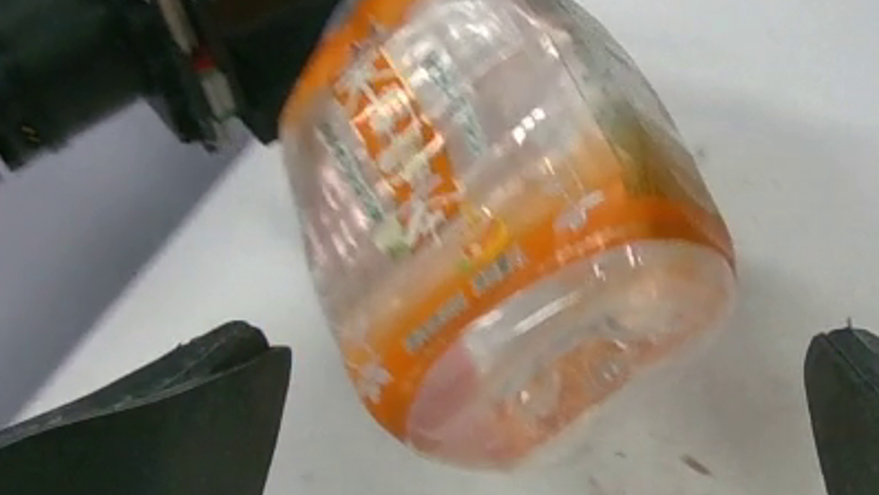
How wide does the bottle near (513, 228) measure?
Answer:
10.5 cm
In this picture, how far from the camera is the bottle near (513, 228)?
Answer:
23.5 cm
